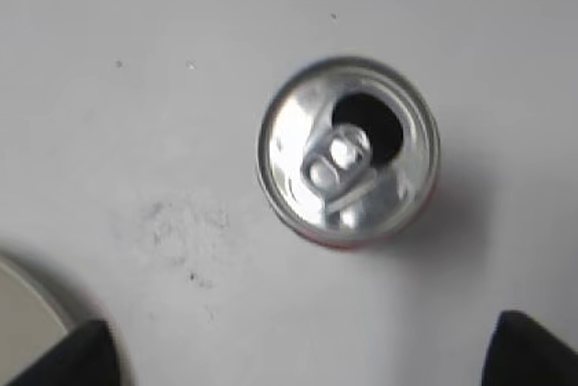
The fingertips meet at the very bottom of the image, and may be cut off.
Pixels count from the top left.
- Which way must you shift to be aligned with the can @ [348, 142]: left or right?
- I'm going with right.
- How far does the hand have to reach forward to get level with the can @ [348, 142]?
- I'd say 0.083m.
